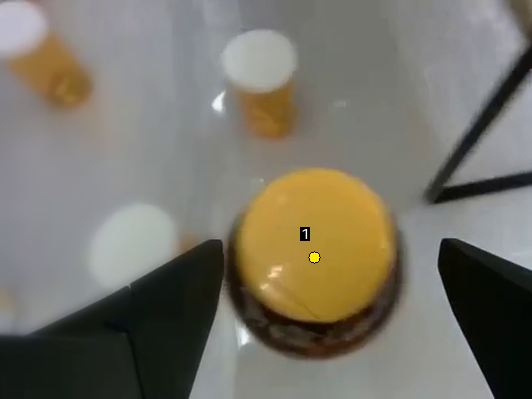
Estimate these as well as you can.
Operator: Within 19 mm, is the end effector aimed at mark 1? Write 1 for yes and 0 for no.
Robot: 1
